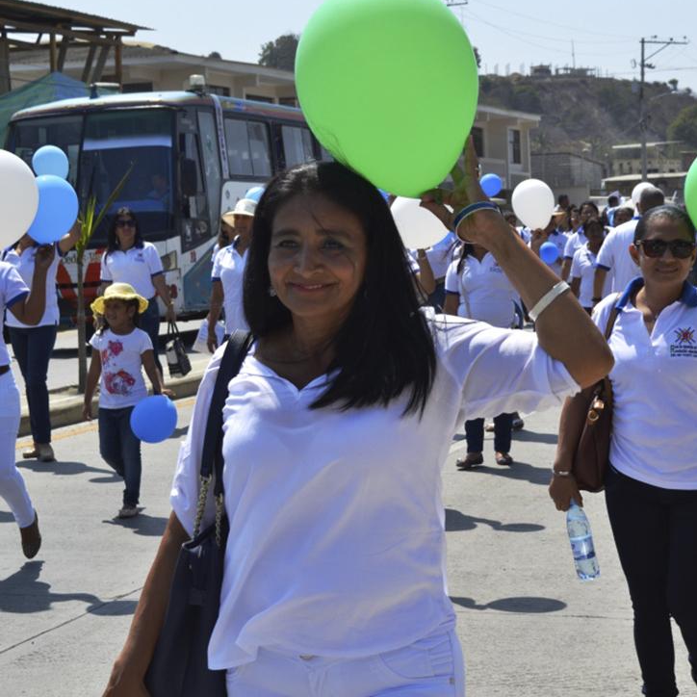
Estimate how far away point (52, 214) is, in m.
6.777
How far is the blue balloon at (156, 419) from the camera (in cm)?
725.8
